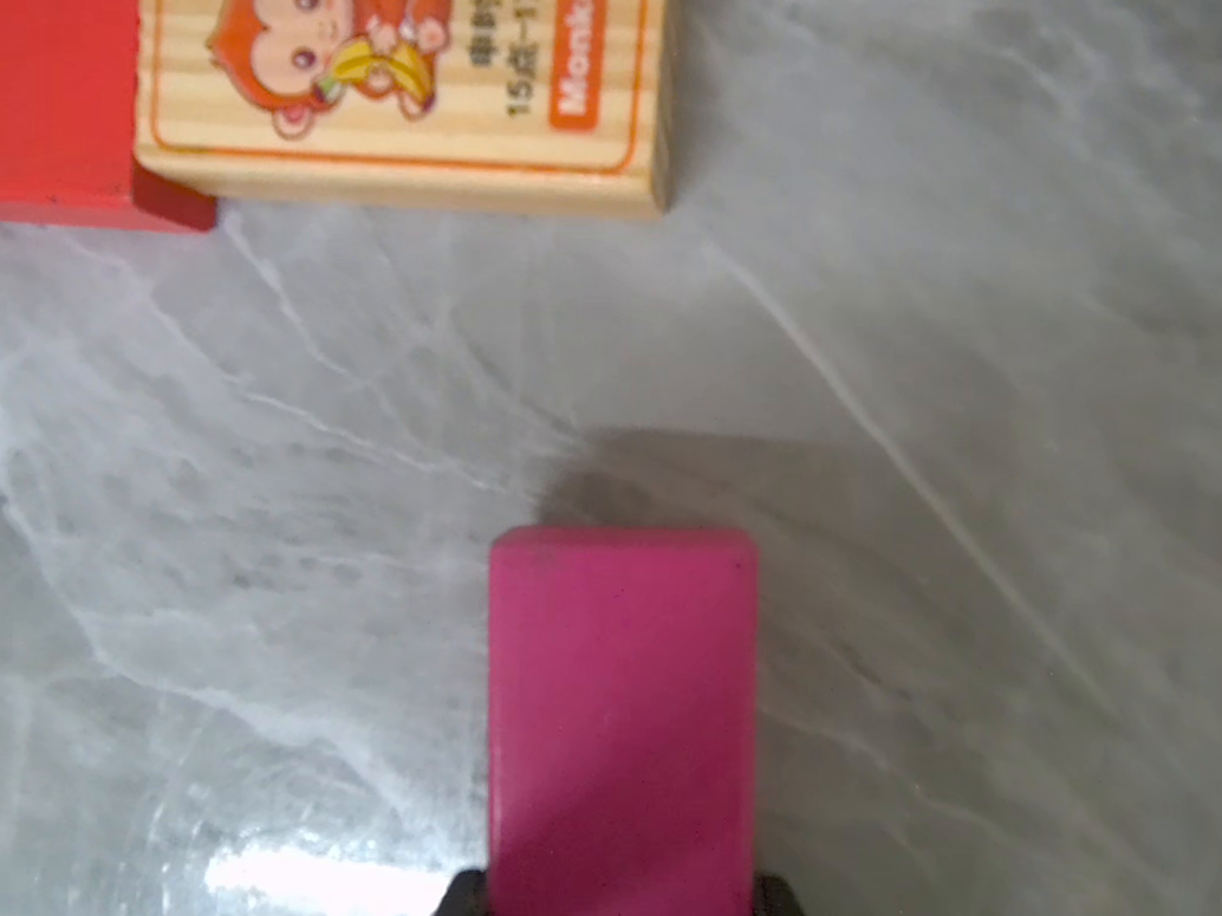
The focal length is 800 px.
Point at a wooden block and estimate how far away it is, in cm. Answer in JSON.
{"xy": [390, 41], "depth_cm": 8.6}
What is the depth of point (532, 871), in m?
0.084
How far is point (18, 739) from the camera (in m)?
0.115
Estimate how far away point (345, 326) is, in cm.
10.4
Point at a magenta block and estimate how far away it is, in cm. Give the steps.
Pixel: (619, 612)
Edges: (491, 829), (753, 831)
Apparent span = sqrt((753 - 491)^2 + (831 - 829)^2) = 262 px
Actual span ≈ 2.8 cm
Depth = focal length * actual span / apparent span = 800 * 2.8 / 262 = 8.5 cm
